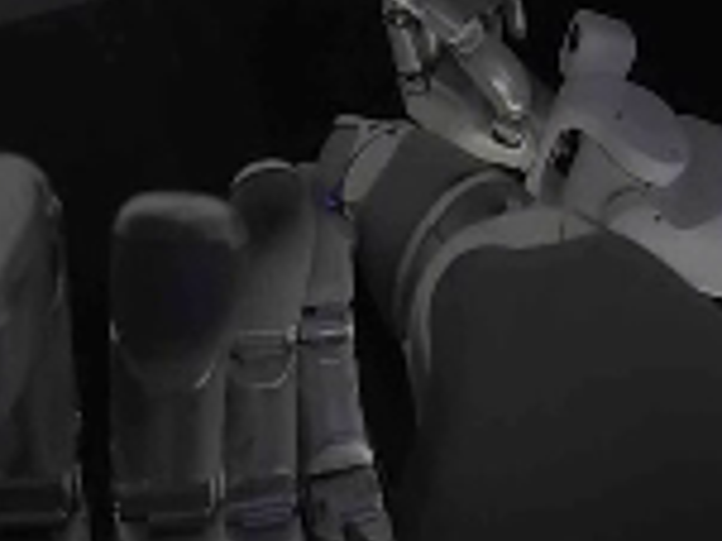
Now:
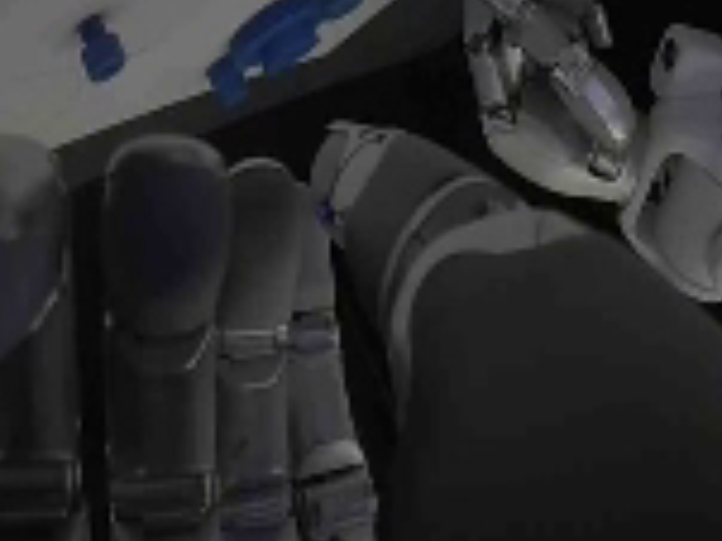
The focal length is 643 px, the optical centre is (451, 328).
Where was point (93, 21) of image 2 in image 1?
out of view
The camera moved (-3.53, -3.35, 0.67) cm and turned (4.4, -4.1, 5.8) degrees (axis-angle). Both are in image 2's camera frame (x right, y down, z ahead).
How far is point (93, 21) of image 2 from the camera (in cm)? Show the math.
Same point in image 1: out of view, so can't triangulate
Estimated depth ~ 16.5 cm
